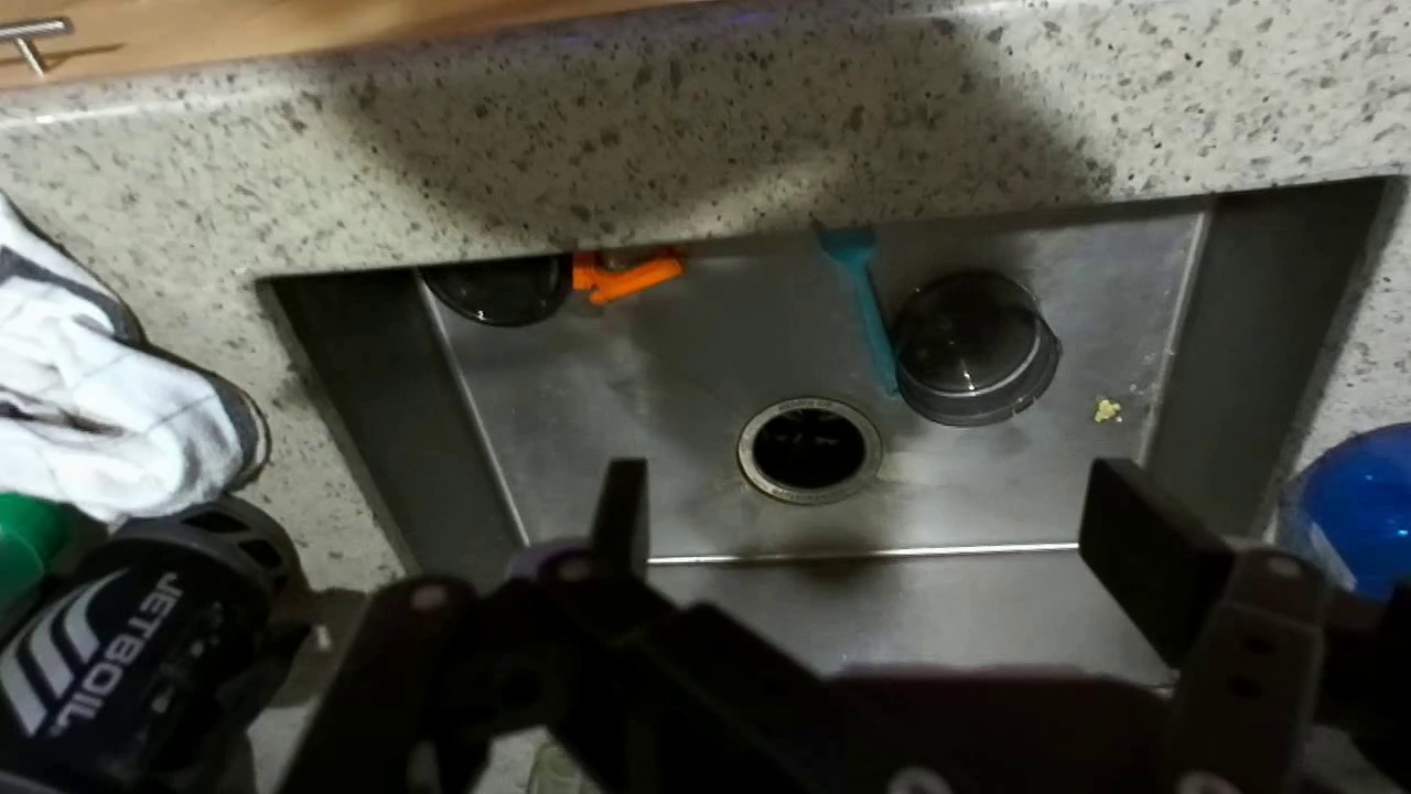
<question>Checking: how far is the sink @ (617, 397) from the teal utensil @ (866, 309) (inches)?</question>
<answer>8.0 in</answer>
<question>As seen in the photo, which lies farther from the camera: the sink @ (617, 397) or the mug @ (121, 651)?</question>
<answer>The sink</answer>
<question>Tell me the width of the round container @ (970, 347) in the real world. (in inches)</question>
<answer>4.1 in</answer>
